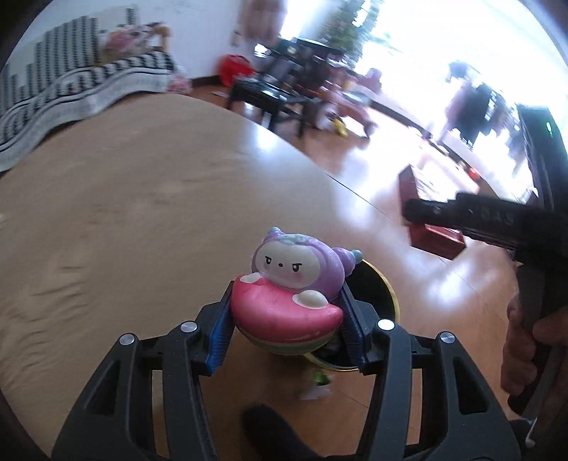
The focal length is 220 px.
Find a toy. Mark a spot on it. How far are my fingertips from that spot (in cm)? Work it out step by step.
Where the fingertips would meet: at (284, 287), depth ≈ 13.1 cm
Toy: at (280, 306), depth ≈ 9.0 cm
Ahead = object depth − fingertip depth = 9.0 − 13.1 = -4.1 cm
Right of the fingertips ≈ -0.2 cm
Down from the fingertips ≈ -0.2 cm
Total distance = √(ahead² + right² + down²) = √((-4.1)² + (-0.2)² + (-0.2)²) = 4.1 cm
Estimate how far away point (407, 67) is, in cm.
205.2
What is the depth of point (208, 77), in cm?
171.7
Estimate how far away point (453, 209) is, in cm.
11.5
